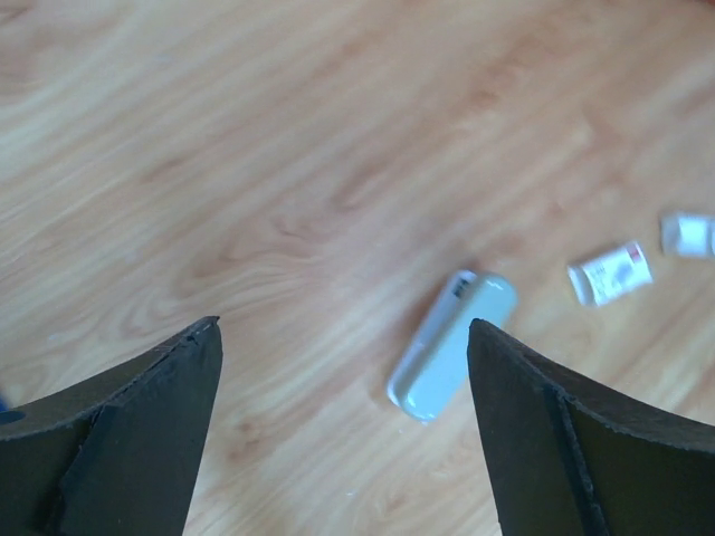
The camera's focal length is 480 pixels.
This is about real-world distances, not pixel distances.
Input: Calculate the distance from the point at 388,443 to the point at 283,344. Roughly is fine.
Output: 100 mm
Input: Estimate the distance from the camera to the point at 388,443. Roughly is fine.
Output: 331 mm
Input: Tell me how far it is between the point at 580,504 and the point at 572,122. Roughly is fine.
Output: 364 mm
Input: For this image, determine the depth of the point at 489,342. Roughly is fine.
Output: 128 mm
